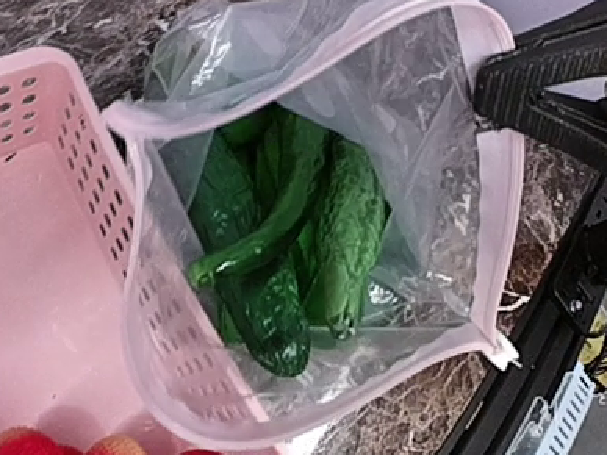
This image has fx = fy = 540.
Report the depth value at pixel (x=432, y=426). In millimetres, please. A rough figure will do. Answer in a sentence.
Answer:
The camera is 370 millimetres from pixel (x=432, y=426).
How far is pixel (x=554, y=391) away from pixel (x=571, y=324)? In millimetres, please. A rough figure will do. Answer in a sentence.
Answer:
My estimate is 75 millimetres.
Estimate the distance between the camera and pixel (x=571, y=324). In millimetres, please. A rough figure will do. Tell me briefly.
Answer:
Somewhere near 479 millimetres.
Under 260 millimetres from the camera, pixel (x=493, y=119)?
Answer:
yes
Please determine how far apart pixel (x=50, y=249) and pixel (x=380, y=14) are. In millimetres, please. A rough figure will do. Tell me briefly.
Answer:
approx 242 millimetres
